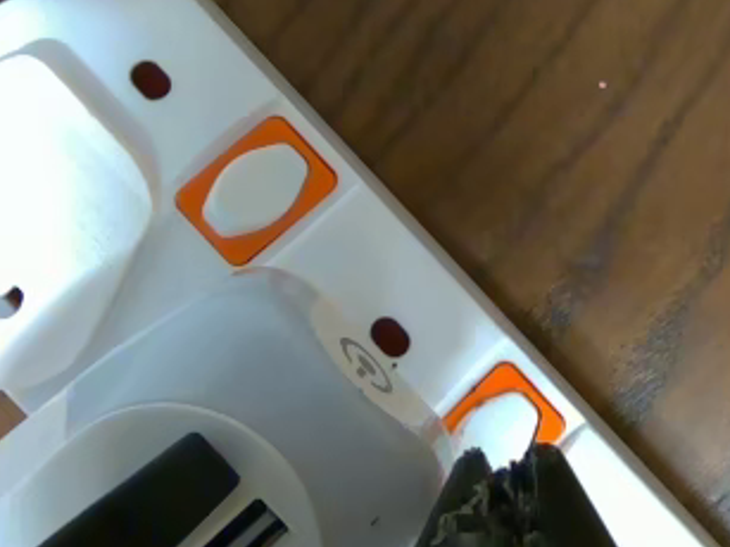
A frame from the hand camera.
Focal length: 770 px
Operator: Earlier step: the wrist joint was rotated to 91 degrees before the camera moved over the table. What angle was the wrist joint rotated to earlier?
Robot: The wrist joint was rotated to 91 degrees.
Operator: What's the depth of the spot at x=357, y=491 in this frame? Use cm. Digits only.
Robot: 9.3
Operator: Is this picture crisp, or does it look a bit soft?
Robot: It looks a bit soft, with fine details smeared and some white areas washed out.
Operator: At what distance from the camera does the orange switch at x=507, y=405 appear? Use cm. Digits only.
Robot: 12.5
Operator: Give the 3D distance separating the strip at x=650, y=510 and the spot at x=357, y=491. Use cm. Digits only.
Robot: 5.8
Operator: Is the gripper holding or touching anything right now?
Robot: The dark tip at the bottom edge is close to or over one of the switches, but it's not clear whether it is touching it, and nothing is visibly held.
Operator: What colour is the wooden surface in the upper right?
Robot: Dark brown
